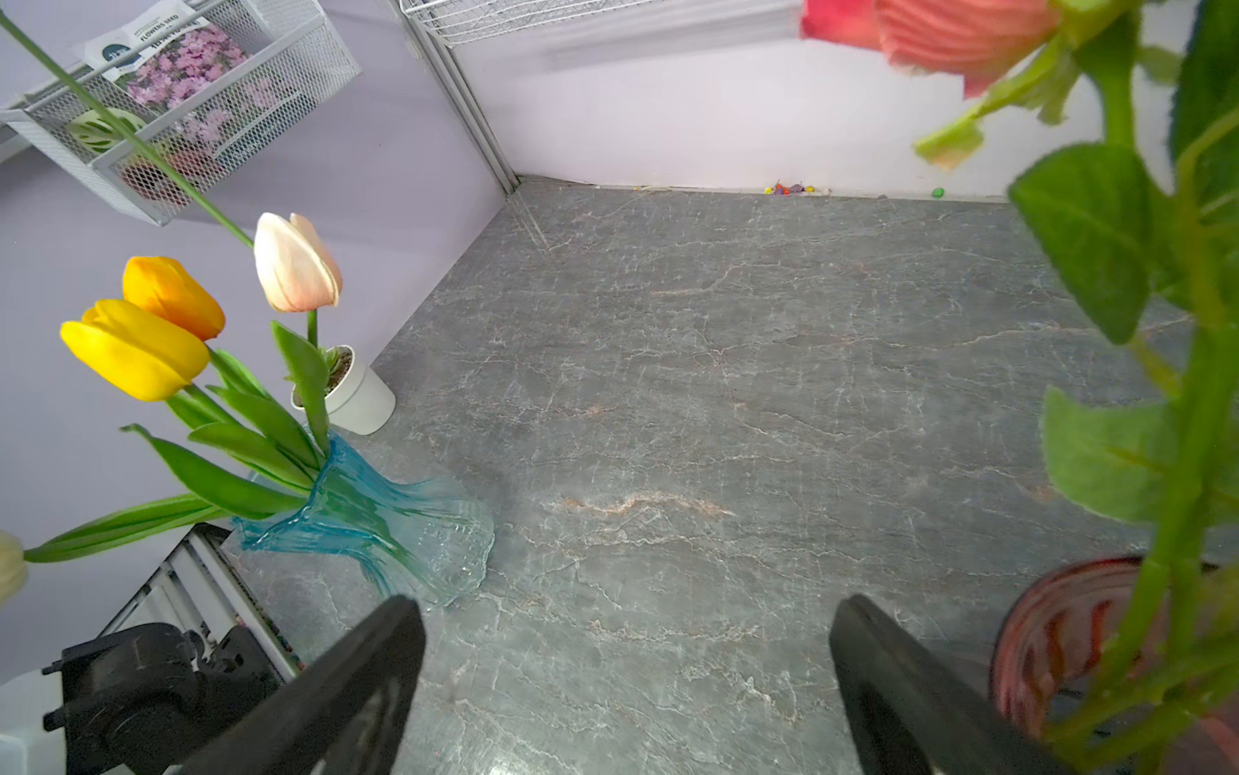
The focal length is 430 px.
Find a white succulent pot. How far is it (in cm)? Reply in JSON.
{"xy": [359, 399], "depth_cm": 55.0}
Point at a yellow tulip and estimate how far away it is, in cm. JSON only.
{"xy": [161, 286], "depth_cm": 20.9}
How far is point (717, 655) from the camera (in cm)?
32.6
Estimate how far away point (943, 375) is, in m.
0.386
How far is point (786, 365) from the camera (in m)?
0.442
